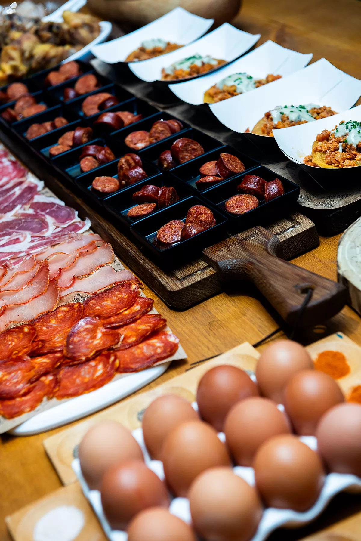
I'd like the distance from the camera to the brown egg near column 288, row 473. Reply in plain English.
From where the picture was taken, the brown egg near column 288, row 473 is about 48.7 cm away.
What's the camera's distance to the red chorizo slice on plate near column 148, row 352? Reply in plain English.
Looking through the camera, the red chorizo slice on plate near column 148, row 352 is about 62.6 cm away.
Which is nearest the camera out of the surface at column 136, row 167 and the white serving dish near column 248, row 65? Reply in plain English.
Between the surface at column 136, row 167 and the white serving dish near column 248, row 65, the one closer to the camera is the surface at column 136, row 167.
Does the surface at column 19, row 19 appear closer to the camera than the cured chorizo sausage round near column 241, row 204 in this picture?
no
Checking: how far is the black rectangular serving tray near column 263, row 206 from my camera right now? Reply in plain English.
Along the camera's viewing axis, the black rectangular serving tray near column 263, row 206 is 68.4 cm out.
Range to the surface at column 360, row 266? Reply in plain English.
The camera is separated from the surface at column 360, row 266 by 62.5 cm.
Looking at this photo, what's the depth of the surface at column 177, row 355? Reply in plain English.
Measured from the camera, the surface at column 177, row 355 is 62.2 cm away.
